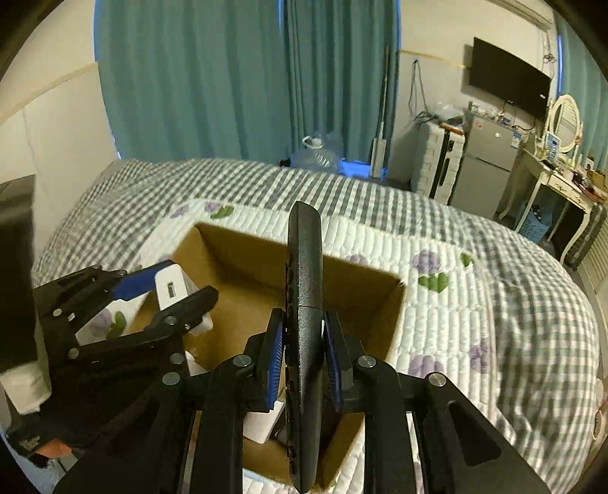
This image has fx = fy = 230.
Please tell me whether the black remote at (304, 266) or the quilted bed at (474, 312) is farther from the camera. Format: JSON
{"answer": "quilted bed"}
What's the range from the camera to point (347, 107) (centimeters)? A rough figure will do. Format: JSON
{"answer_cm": 167}
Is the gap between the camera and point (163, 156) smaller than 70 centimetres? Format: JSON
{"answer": false}
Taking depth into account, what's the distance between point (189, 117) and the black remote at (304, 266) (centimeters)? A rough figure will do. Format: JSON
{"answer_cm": 127}
